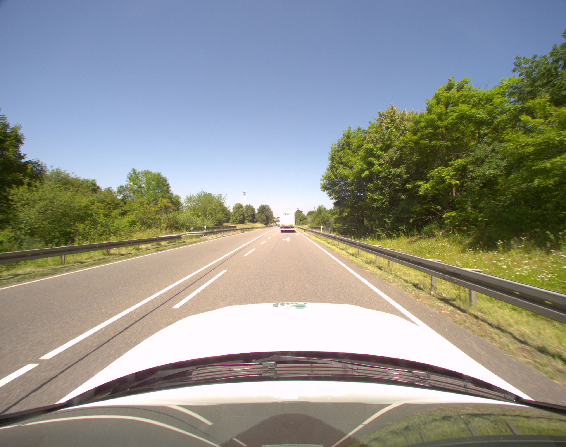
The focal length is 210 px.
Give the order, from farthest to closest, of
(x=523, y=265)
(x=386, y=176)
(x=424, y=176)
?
(x=386, y=176) → (x=424, y=176) → (x=523, y=265)

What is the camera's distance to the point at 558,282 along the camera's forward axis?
187 inches

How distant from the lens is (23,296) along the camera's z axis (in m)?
4.56

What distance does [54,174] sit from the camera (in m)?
23.7

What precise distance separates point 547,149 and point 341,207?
18668 mm

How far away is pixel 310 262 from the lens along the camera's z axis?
26.7 ft

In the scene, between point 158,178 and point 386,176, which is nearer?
point 386,176

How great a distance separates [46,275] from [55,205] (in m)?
8.26

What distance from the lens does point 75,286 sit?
526cm

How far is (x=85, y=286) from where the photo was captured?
527 cm

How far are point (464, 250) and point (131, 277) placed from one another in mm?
11948

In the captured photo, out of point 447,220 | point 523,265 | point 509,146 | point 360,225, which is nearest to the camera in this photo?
point 523,265

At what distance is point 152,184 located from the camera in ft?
116

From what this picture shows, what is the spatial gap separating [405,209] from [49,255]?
56.7 ft

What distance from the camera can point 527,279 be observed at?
16.0ft

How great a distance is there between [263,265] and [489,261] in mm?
7478

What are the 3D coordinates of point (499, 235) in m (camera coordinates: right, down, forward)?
(8.05, 0.51, 8.03)

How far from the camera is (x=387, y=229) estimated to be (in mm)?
15448

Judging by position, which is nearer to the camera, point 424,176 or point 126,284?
point 126,284

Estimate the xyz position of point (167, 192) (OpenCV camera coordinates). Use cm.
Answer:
(-2112, -513, 3752)

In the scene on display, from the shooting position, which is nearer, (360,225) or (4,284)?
(4,284)

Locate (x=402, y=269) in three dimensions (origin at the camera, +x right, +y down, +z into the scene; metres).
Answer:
(4.29, 1.72, 7.90)

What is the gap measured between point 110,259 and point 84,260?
0.83 metres
